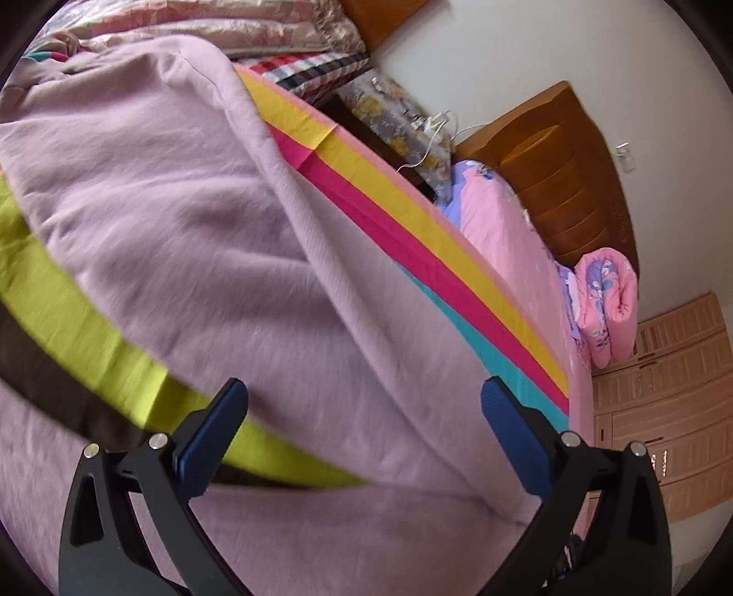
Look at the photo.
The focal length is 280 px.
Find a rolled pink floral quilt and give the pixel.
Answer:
[604, 303]
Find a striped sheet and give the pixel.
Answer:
[411, 215]
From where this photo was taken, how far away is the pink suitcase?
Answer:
Pink suitcase not visible.
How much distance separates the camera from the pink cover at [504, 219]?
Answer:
0.863 metres.
